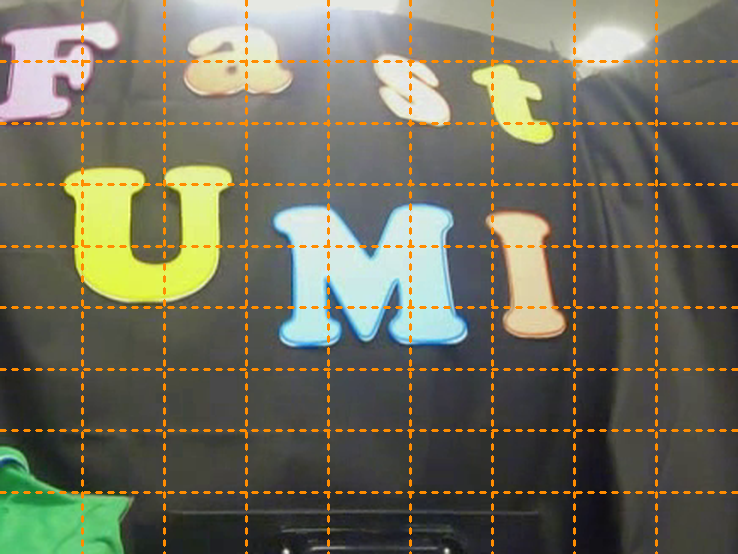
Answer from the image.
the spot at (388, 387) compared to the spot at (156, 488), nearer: The spot at (156, 488)
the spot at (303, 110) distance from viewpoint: 112.4 cm
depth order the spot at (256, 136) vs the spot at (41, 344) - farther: The spot at (256, 136)
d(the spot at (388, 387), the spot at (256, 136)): 62.3 cm
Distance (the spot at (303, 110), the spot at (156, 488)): 92.6 cm
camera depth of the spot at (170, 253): 98.4 cm
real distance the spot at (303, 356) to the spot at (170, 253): 33.5 cm
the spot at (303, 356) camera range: 99.8 cm
